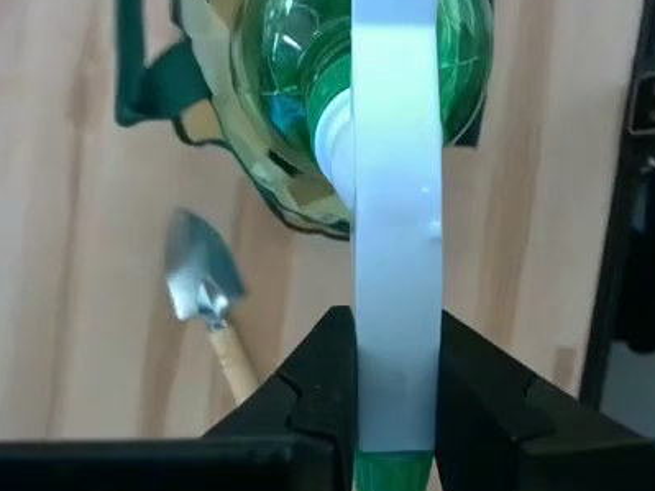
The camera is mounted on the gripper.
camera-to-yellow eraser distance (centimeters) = Not found
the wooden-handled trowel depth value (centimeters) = 35.4
